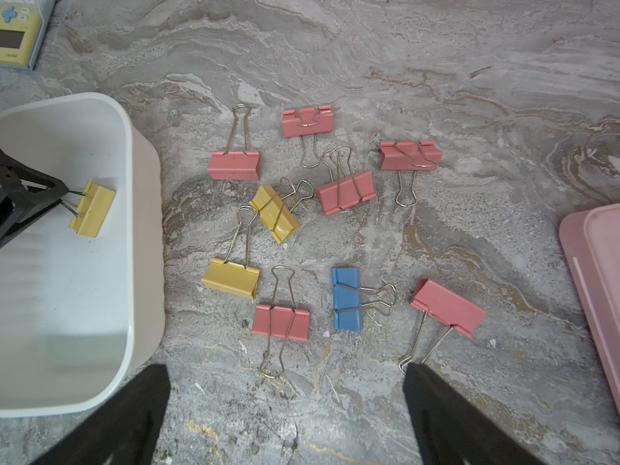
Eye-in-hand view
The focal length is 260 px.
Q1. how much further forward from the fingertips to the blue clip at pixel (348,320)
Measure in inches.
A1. 4.3 in in the pointing direction.

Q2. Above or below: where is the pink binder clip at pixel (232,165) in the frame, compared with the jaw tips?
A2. In the frame, the pink binder clip at pixel (232,165) is above the jaw tips.

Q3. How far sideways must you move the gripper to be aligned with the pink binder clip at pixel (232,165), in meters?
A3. I'd say 0.058 m to the left.

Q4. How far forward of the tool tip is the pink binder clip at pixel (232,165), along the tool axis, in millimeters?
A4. Approx. 197 mm.

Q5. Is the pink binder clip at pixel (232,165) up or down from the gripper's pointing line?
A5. The gripper should go up.

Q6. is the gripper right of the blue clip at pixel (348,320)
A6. no

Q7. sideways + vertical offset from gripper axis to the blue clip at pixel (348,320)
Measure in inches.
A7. You'd move 2.0 in to the right and 3.2 in down.

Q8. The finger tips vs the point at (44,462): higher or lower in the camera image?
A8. In the camera image, the finger tips appear higher than the point at (44,462).

